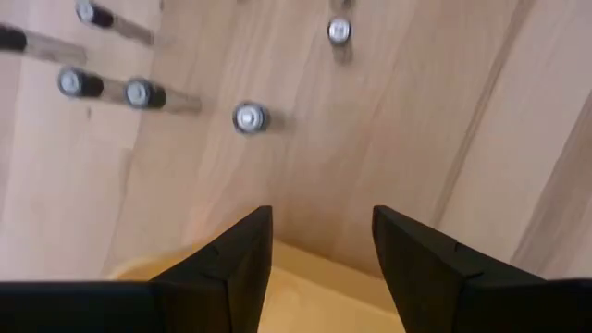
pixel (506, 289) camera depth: 4.9 centimetres
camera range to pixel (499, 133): 16.6 centimetres
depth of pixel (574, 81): 15.7 centimetres
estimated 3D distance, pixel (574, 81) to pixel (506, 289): 17.0 centimetres
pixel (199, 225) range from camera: 20.0 centimetres
